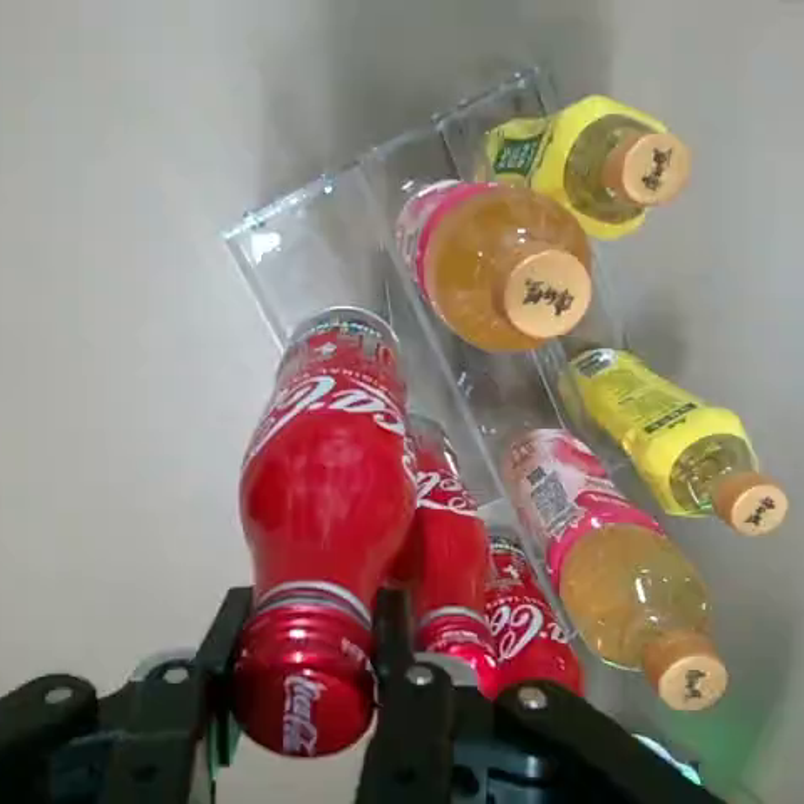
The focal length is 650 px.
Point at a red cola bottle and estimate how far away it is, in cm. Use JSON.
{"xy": [325, 489], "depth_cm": 16.5}
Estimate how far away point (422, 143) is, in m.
0.467
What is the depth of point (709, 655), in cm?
26.7
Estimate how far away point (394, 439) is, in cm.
18.7
